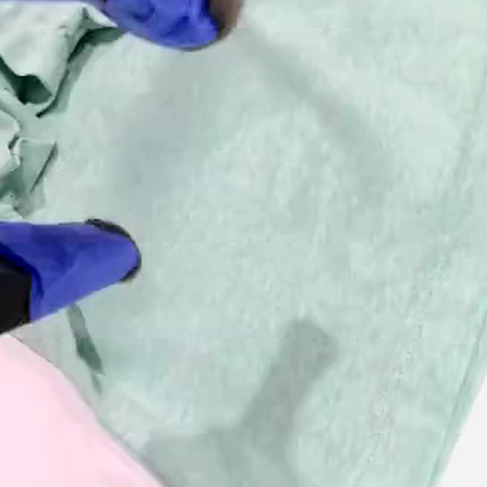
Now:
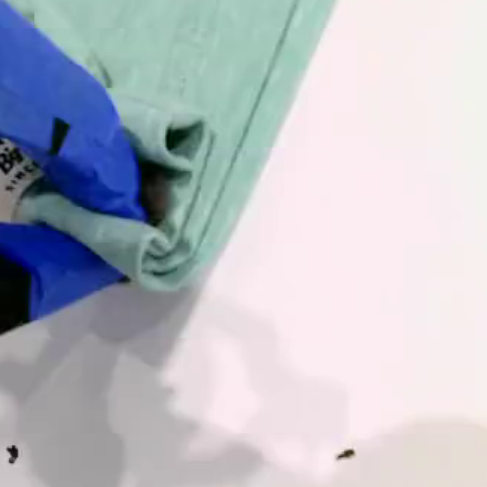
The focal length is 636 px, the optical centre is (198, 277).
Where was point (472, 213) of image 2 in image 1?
out of view
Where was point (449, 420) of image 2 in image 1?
out of view
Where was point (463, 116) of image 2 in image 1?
out of view
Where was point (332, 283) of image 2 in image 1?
out of view
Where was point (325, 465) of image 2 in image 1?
out of view
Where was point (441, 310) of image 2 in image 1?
out of view
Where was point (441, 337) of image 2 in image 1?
out of view
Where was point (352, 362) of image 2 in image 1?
out of view
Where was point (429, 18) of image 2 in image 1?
out of view
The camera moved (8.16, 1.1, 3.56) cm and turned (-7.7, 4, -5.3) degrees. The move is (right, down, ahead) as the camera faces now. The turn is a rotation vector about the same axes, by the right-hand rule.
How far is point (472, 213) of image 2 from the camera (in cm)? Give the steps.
Same point in image 1: out of view, so can't triangulate
Estimated depth ≈ 9.8 cm
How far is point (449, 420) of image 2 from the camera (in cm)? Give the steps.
Same point in image 1: out of view, so can't triangulate
Estimated depth ≈ 9.7 cm
